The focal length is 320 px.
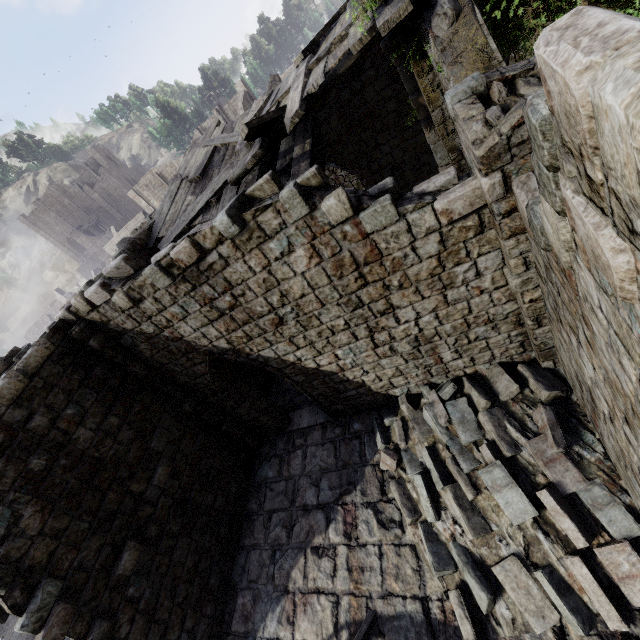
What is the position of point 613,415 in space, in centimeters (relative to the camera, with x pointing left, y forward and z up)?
(-337, 367, -110)

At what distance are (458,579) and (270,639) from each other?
4.55 metres

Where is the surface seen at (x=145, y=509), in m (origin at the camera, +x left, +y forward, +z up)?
(4.12, 7.56, -4.48)

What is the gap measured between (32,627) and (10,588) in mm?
768

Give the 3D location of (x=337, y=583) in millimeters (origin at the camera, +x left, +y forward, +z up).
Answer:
(-381, 6969, -5738)

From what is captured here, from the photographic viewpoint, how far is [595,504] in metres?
4.95

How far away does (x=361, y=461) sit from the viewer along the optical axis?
330 inches

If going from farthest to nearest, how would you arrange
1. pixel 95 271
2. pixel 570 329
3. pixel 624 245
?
pixel 95 271 > pixel 570 329 > pixel 624 245

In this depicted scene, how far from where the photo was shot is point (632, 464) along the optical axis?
370 cm

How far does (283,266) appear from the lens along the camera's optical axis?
18.8ft

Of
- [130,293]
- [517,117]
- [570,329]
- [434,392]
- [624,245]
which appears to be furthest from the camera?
[434,392]

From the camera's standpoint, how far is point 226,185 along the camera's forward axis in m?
9.86

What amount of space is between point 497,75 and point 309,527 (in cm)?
965

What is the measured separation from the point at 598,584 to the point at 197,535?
8269mm

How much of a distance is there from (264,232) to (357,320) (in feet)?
8.33

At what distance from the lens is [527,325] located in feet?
19.4

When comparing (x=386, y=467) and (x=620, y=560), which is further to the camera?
(x=386, y=467)

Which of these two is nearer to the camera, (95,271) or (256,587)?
(256,587)

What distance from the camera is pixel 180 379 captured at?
345 inches

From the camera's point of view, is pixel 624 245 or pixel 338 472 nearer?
pixel 624 245

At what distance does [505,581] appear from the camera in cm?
515

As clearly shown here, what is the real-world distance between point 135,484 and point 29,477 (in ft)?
6.78

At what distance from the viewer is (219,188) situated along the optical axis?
977 centimetres
